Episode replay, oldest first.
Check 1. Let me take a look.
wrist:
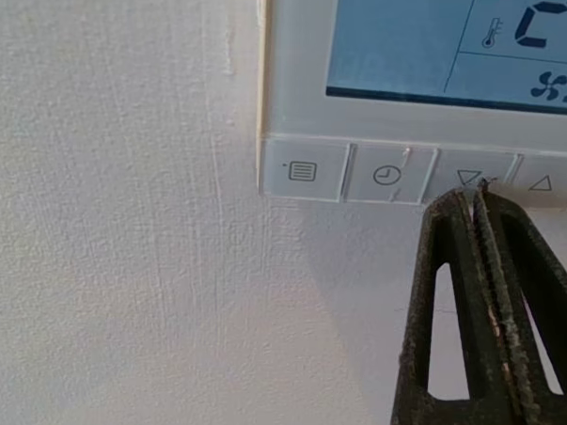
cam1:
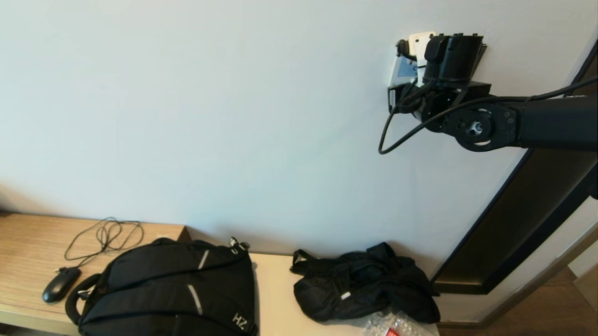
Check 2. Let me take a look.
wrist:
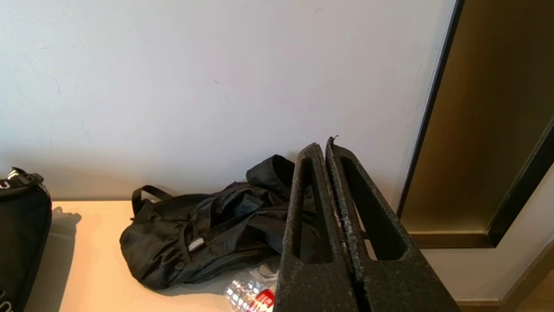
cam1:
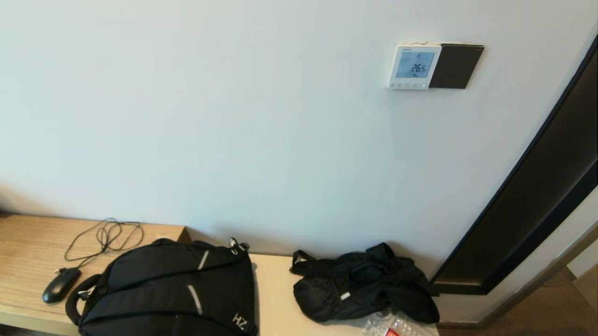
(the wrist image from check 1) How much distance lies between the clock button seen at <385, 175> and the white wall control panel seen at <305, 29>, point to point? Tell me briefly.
Looks like 3.2 cm.
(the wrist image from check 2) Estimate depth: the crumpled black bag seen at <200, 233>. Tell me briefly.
It's roughly 66.9 cm from the lens.
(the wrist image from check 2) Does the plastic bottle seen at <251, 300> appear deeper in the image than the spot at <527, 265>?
no
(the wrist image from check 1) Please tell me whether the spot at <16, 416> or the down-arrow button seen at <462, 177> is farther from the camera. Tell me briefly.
Farther: the spot at <16, 416>
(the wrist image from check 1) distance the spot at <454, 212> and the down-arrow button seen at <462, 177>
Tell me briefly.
Estimated: 0.7 cm.
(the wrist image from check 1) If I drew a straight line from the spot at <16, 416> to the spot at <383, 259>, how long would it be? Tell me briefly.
It comes to 11.9 cm.
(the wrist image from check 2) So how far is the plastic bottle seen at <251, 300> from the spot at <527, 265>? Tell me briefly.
Around 95.4 cm, point to point.
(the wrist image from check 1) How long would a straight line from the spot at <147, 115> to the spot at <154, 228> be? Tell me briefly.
About 2.9 cm.
